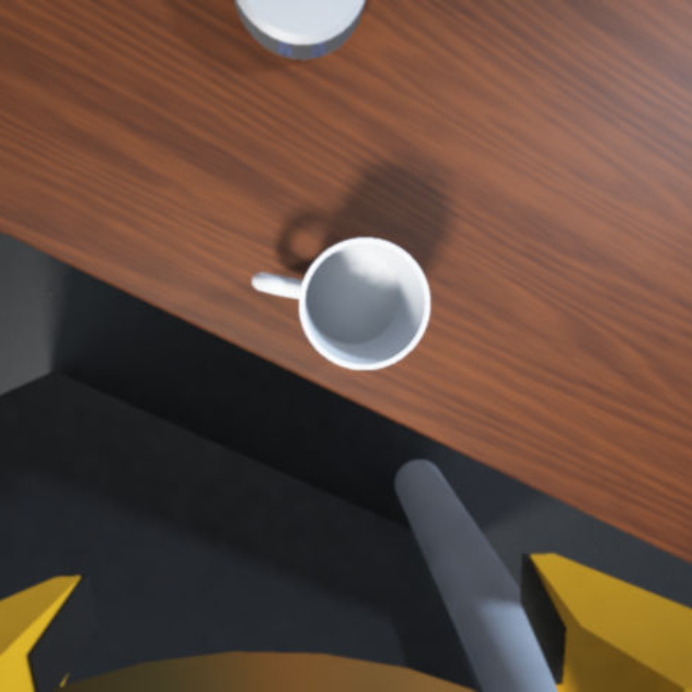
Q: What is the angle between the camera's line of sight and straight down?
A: 10 deg
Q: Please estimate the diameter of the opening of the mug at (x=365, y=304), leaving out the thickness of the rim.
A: 2.8 in
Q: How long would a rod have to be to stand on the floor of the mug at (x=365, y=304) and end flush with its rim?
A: 2.9 in
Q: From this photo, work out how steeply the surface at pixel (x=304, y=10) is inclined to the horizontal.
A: 0 deg
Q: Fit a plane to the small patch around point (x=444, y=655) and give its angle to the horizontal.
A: 90 deg
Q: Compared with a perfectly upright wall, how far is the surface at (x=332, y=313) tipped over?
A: 90 deg
